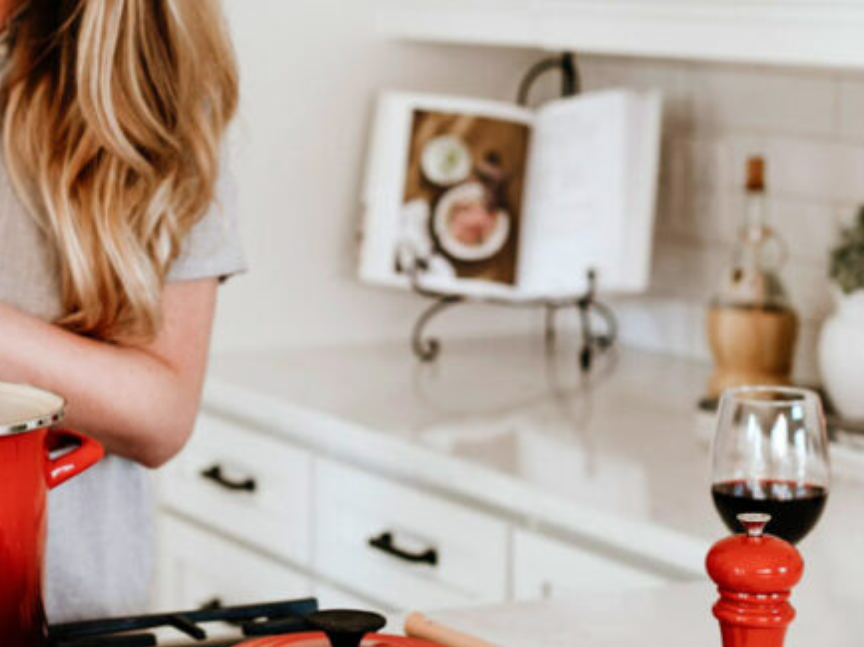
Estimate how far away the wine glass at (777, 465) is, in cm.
160.3
